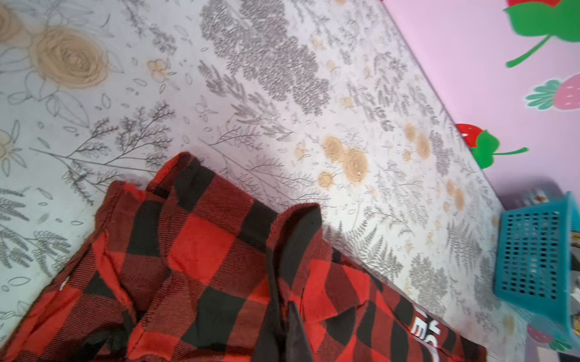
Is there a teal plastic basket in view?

yes

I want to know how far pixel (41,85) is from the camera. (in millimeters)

130 mm

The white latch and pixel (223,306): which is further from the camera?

I can't see the white latch here.

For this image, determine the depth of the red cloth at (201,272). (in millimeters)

151 mm

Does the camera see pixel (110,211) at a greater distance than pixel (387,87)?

no

